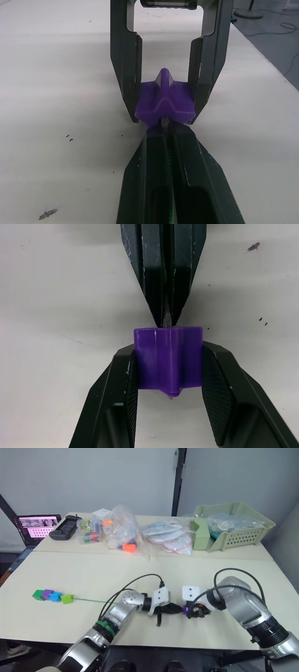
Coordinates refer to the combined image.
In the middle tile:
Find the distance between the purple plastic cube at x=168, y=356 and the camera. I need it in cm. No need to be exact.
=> 8 centimetres, roughly.
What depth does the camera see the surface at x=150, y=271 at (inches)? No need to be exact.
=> 3 inches, roughly.
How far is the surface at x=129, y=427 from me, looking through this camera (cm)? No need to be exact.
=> It's 6 centimetres away.
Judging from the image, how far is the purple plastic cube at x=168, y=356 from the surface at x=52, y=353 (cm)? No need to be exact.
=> I'd say 7 centimetres.
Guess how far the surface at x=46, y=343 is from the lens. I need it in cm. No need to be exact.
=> I'd say 10 centimetres.
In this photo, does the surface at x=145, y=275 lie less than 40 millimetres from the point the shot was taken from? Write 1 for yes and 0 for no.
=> 0
